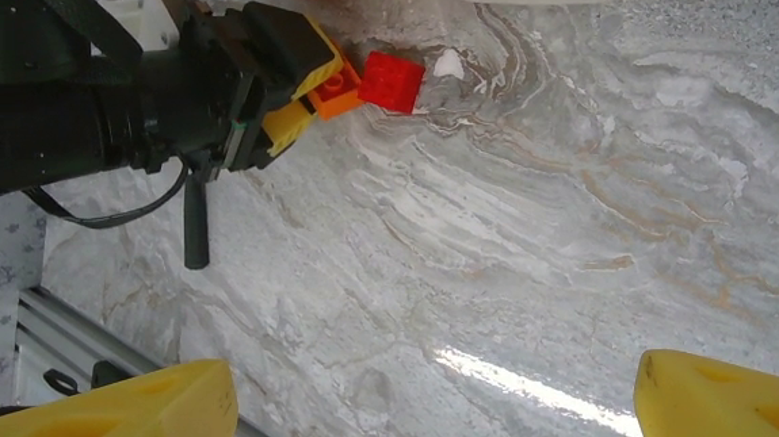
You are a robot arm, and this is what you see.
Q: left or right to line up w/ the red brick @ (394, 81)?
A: Left, I think.
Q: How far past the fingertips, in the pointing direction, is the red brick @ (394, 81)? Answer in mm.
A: Roughly 249 millimetres ahead of the tips.
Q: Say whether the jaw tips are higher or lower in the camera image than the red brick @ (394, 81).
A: In the camera image, the jaw tips appear lower than the red brick @ (394, 81).
